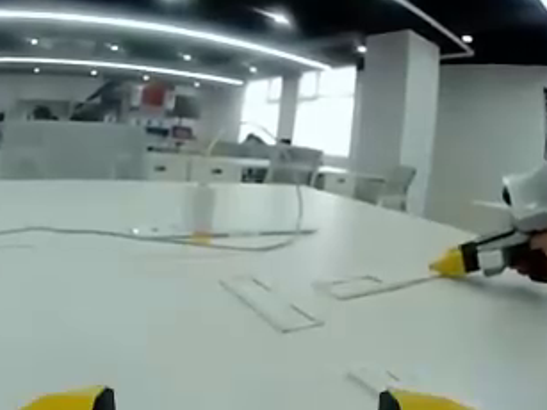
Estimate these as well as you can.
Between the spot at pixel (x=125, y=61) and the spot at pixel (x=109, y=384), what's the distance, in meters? 5.89 metres
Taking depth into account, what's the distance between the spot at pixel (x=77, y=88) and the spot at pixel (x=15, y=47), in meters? 1.22 metres
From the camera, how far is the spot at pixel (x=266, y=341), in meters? 0.25 metres
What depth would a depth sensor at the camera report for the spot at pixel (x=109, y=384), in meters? 0.17 metres
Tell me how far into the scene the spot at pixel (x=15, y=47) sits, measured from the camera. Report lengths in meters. 4.23 metres
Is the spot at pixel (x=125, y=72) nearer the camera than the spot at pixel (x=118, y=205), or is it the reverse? The spot at pixel (x=118, y=205)
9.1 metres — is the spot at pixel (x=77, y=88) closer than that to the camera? Yep
